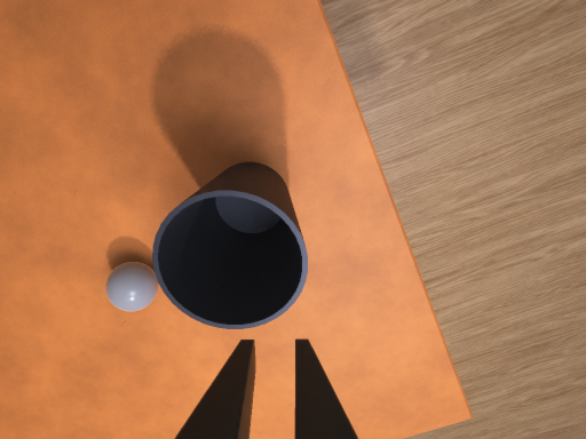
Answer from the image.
What depth does the camera see the ball at, in centimetres? ~32.1 cm
Can you confirm the jaws are lined up with the cup to within 3 cm? Yes or no? no
What is the Euclidean distance from the gripper fingertips to the spot at (72, 385), in centimetres? ~36.2 cm
What side-to-side motion aligns the claw with the ball, in centimetres? 11.3 cm left
Give me the side offset to the spot at (256, 116), measured from the fingertips. Give it in centimetres. 2.2 cm left
How far is the spot at (256, 116) displaced vertically from the end effector's aim, in the end effector frame, in centimetres? 2.4 cm up
